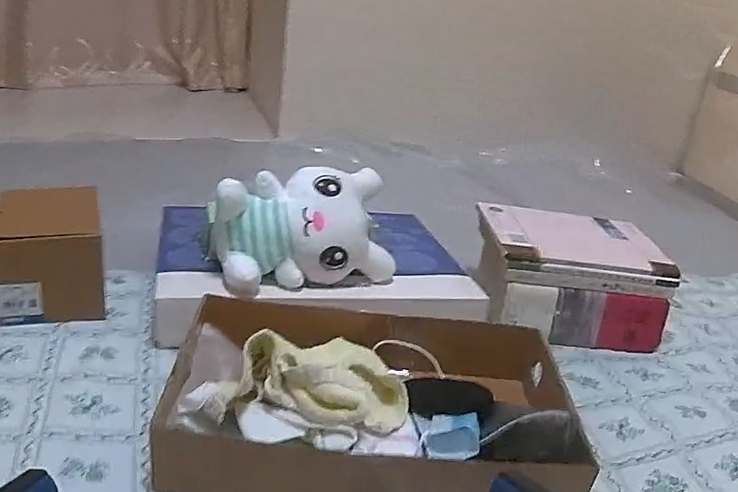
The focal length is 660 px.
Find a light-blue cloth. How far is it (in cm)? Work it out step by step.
Pixel: (448, 438)
Edge pixels: (422, 441), (480, 435)
Span in pixels = sqrt((480 - 422)**2 + (441 - 435)**2) = 58 px
True span ~ 4.6 cm
Distance from the camera = focal length * true span / span in pixels = 660 * 4.6 / 58 = 52.3 cm
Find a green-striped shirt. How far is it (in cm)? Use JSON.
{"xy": [263, 233], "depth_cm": 65.4}
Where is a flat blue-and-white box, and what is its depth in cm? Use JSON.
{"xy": [417, 279], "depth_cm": 72.4}
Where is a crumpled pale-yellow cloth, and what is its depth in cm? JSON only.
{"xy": [328, 380], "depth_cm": 51.8}
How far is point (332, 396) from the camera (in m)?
0.51
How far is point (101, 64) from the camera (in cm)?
202.5
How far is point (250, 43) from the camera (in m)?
1.96
